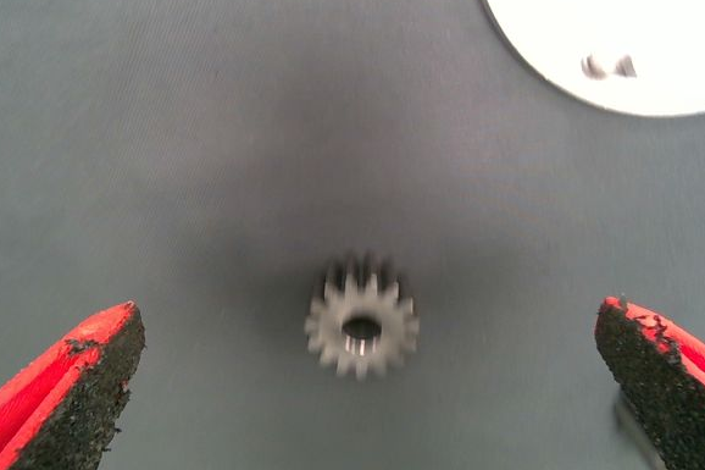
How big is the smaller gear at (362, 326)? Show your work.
Real size: about 4.5 cm
Edges: (347, 372), (383, 266)
Size in pixels = sqrt((383 - 347)^2 + (372 - 266)^2) = 112 px
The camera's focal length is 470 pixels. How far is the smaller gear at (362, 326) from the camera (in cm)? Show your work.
Distance = focal length * real size / size in pixels = 470 * 4.5 / 112 = 18.9 cm
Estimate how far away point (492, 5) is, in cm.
14.6
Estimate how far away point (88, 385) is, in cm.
7.5
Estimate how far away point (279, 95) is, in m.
0.160
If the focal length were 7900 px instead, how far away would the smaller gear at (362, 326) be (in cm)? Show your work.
Distance = focal length * real size / size in pixels = 7900 * 4.5 / 112 = 317.4 cm
